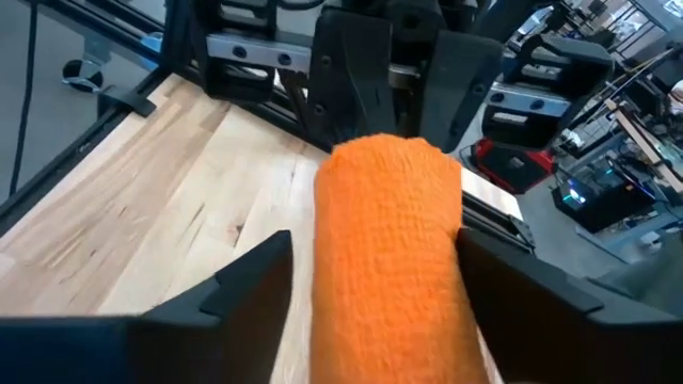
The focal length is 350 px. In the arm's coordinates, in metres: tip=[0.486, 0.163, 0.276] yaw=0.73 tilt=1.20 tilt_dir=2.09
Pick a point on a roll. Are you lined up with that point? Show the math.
Roll: at (390, 245)
Where the gripper would land if lowered vertically: (373, 248)
Gap right in the picture ≈ -0.005 m, ignoring height (the point only appears right of the landing spot because of the viewpoint)
Gap up in the picture ≈ -0.010 m
Picture right, in the arm's axes = (cos(yaw), sin(yaw)) = (cos(0.73), sin(0.73)) = (0.745, 0.667)
Picture up, in the arm's axes = (-sin(yaw), cos(yaw)) = (-0.667, 0.745)
Move = gap right × picture right + gap up × picture up = -0.005 × (0.745, 0.667) + (-0.010) × (-0.667, 0.745) = (0.003, -0.011) m
Goal = tip + move = (0.486, 0.163) + (0.003, -0.011) = (0.489, 0.152) m
Distance to move = √(0.003² + (-0.011)²) = 0.011 m
Lined up (within 0.02 m)? 0.011 < 0.02, so yes
